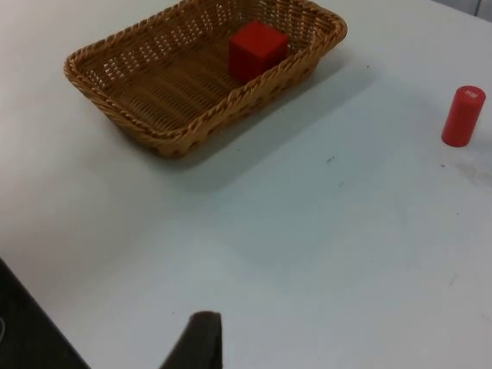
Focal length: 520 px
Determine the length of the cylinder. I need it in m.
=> 0.064
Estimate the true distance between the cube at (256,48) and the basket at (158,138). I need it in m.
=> 0.167
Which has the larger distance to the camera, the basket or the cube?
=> cube
